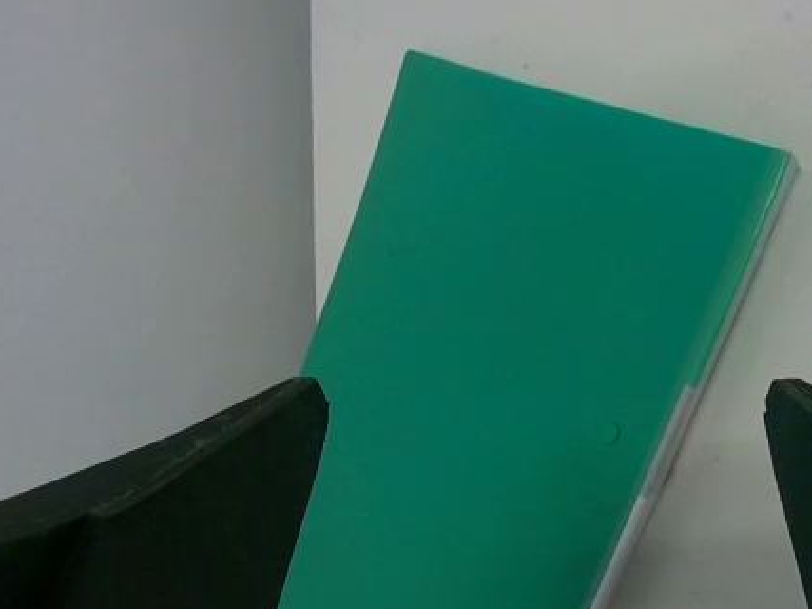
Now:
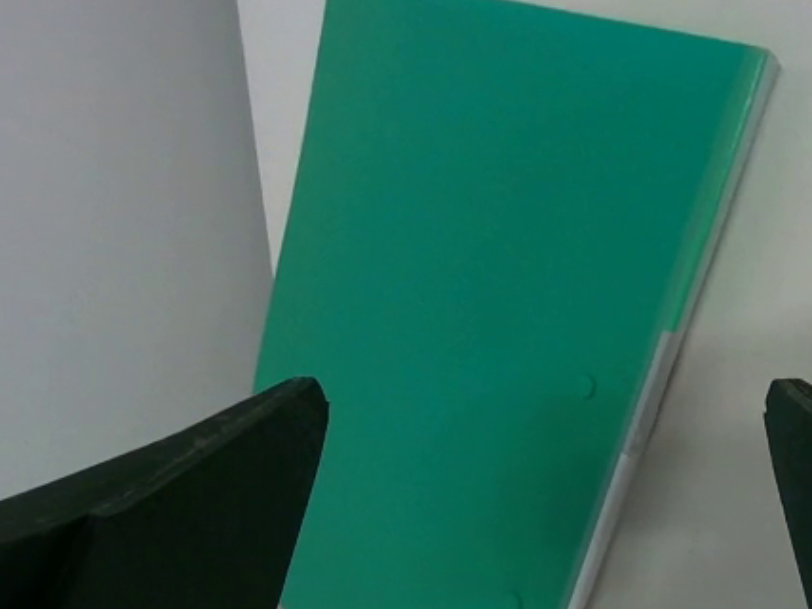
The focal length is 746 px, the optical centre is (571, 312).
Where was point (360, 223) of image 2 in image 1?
[408, 277]
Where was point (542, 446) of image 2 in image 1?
[564, 487]
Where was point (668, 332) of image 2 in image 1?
[688, 387]
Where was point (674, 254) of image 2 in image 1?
[698, 319]
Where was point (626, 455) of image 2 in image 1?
[642, 498]
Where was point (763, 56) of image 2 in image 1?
[786, 157]
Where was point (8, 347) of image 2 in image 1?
[61, 365]
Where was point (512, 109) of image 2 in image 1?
[561, 186]
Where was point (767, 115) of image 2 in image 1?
[785, 207]
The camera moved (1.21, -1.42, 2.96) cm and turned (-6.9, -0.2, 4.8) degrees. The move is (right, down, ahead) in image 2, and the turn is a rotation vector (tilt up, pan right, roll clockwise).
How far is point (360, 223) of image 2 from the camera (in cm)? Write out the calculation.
In image 1: (408, 277)
Lens distortion: small
With the camera's turn undone = (408, 277) rotated by (6.9, 0.2, -4.8) degrees = (403, 200)
Parallax in x = 403 - 360 = 43 px
Pixels from centre = 403 - 571 = -168 px
Depth = (focal length × move right - pixels from centre × move ahead) / parallax = (746 × 1.21 - (-168) × 2.96) / 43 = (902.66 - (-497.28)) / 43 = 1399.94 / 43 = 32.6 cm
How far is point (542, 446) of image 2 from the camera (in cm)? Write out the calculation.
In image 1: (564, 487)
Lens distortion: small
With the camera's turn undone = (564, 487) rotated by (6.9, 0.2, -4.8) degrees = (577, 394)
Parallax in y = 394 - 446 = -52 px
Pixels from centre = 394 - 312 = 82 px
Depth = (focal length × move down - pixels from centre × move ahead) / parallax = (746 × (-1.42) - 82 × 2.96) / (-52) = (-1059.32 - 242.72) / (-52) = -1302.04 / (-52) = 25.0 cm
